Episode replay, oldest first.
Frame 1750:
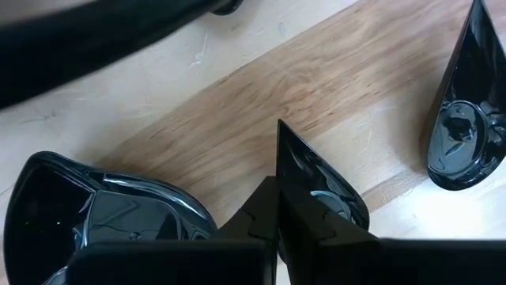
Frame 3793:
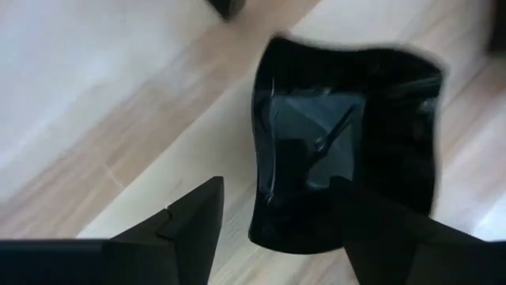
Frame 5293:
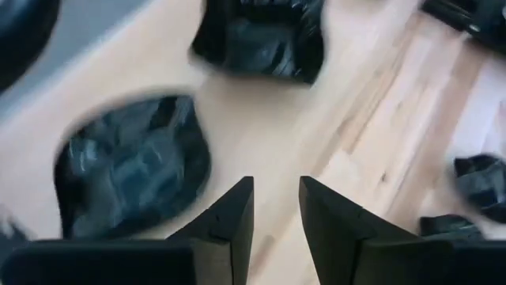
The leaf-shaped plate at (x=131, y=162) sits 0.092 m from the gripper's fingertips.
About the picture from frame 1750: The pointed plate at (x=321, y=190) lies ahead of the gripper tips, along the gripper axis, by 0.011 m.
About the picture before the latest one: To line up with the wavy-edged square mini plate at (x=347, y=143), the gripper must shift right.
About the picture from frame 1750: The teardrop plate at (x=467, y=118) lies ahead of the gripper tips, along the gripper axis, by 0.023 m.
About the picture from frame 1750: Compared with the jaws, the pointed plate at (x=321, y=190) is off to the right.
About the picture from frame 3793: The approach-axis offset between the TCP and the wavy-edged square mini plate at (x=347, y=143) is 0.009 m.
